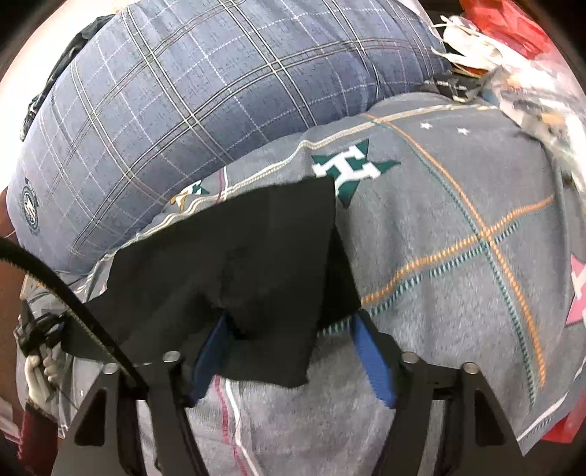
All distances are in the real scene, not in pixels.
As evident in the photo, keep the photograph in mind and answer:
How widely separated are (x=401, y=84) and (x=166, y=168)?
44.4cm

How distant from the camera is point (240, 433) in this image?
137mm

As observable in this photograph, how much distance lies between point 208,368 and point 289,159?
0.245 m

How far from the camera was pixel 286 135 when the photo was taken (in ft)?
1.095

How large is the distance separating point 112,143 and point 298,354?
0.454 m

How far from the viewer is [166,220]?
0.334m

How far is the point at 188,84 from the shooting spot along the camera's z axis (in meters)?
0.252

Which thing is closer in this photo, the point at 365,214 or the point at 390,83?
the point at 365,214

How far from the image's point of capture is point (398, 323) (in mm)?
131

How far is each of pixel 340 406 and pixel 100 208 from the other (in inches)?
21.30

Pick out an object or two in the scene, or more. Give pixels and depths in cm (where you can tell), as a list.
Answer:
- blue plaid pillow (183,110): 27.8 cm
- grey blanket (457,293): 12.0 cm
- black pants (234,256)

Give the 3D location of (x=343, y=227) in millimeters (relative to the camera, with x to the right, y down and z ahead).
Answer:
(45, -21, 182)

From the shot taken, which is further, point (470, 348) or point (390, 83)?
point (390, 83)

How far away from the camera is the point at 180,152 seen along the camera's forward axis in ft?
1.065

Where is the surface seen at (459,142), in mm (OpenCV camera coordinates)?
(191, -124, 175)

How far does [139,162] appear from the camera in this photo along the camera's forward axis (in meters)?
0.319

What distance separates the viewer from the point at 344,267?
0.525 feet
